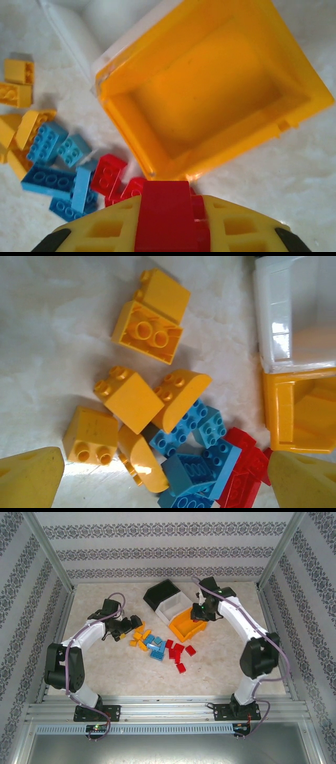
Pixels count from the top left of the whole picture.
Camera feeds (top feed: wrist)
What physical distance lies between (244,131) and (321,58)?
0.110m

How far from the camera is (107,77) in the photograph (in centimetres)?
18.1

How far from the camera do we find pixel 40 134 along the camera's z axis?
0.283 metres

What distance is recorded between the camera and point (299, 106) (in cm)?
14.4

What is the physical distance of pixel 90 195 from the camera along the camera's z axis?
27.9cm

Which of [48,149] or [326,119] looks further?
[48,149]

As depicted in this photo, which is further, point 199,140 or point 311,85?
point 199,140

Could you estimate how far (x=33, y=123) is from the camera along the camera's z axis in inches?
10.65

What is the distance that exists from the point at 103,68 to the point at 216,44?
0.400 ft

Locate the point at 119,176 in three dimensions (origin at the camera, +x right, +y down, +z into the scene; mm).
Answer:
(-61, 60, 260)

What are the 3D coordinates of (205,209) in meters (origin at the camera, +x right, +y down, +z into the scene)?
(0.014, 0.030, 0.077)

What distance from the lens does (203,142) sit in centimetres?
23.9

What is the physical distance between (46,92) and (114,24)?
0.461ft

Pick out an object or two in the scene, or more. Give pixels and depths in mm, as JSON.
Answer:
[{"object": "orange bin", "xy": [210, 89], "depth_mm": 229}, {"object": "red brick", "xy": [165, 207], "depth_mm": 75}]

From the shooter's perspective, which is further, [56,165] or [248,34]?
[56,165]

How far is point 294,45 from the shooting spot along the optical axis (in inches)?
5.51

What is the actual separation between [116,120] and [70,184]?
0.419 ft

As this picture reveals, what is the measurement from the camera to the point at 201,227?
0.072 m
